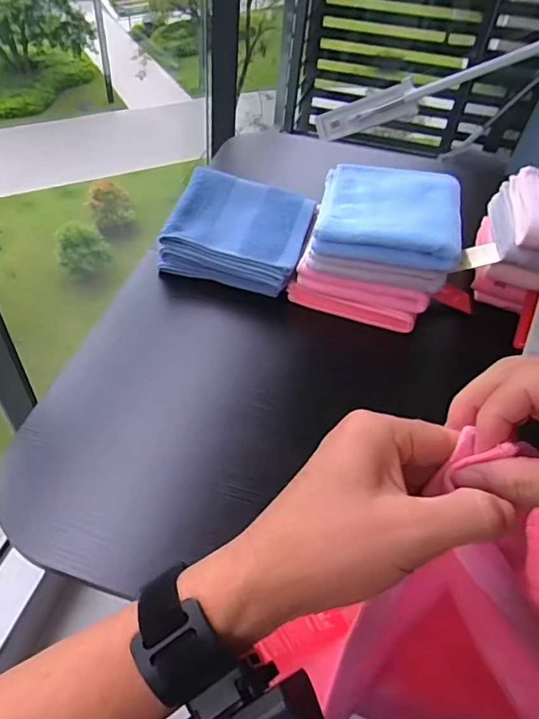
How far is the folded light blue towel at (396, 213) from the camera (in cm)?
63.2
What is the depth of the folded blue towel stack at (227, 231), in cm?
69.8
